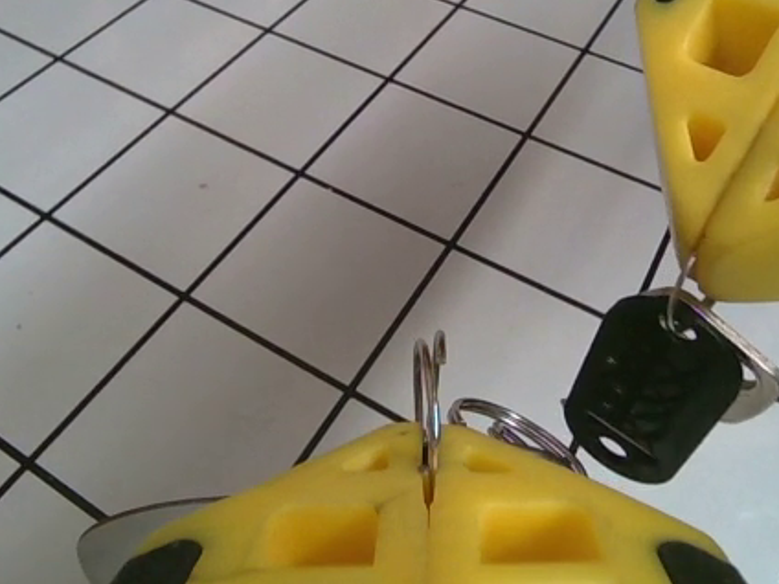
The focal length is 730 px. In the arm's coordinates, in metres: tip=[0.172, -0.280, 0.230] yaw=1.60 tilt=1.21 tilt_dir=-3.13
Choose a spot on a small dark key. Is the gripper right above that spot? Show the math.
Small dark key: at (654, 388)
Going straight down, the gripper lands: below the image
Error right in the image ≈ 0.034 m
Error up in the image ≈ 0.015 m
Image right, in the arm's axes = (cos(yaw), sin(yaw)) = (cos(1.60), sin(1.60)) = (-0.029, 1.000)
Image up, in the arm's axes = (-sin(yaw), cos(yaw)) = (-1.000, -0.029)
Move = error right × image right + error up × image up = 0.034 × (-0.029, 1.000) + 0.015 × (-1.000, -0.029) = (-0.016, 0.034) m
New position = tip + move = (0.172, -0.280) + (-0.016, 0.034) = (0.156, -0.246) m
Length of the move = √((-0.016)² + 0.034²) = 0.038 m
Lined up (within 0.02 m)? 0.038 ≥ 0.02, so no
